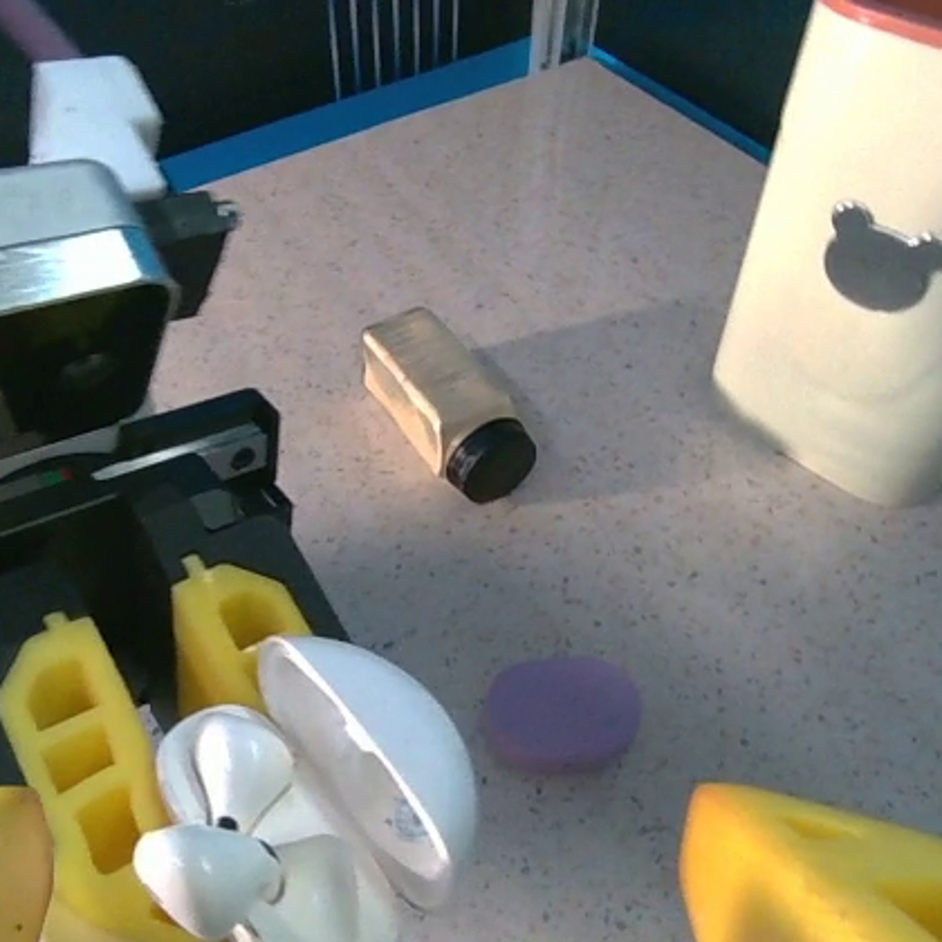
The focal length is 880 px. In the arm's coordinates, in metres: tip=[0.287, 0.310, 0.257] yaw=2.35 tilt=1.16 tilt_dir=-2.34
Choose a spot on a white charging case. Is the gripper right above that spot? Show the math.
White charging case: pixel (382, 801)
Spot straight below the gripper: (375, 922)
Error right in the picture ≈ 0.001 m
Error up in the picture ≈ 0.014 m
Picture right, in the arm's axes = (cos(yaw), sin(yaw)) = (cos(2.35), sin(2.35)) = (-0.703, 0.711)
Picture up, in the arm's axes = (-sin(yaw), cos(yaw)) = (-0.711, -0.703)
Move = error right * picture right + error up * picture up = 0.001 * (-0.703, 0.711) + 0.014 * (-0.711, -0.703) = (-0.011, -0.009) m
Goal = tip + move = (0.287, 0.310) + (-0.011, -0.009) = (0.276, 0.301) m
Length of the move = sqrt((-0.011)^2 + (-0.009)^2) = 0.014 m
Lined up (within 0.02 m)? 0.014 < 0.02, so yes
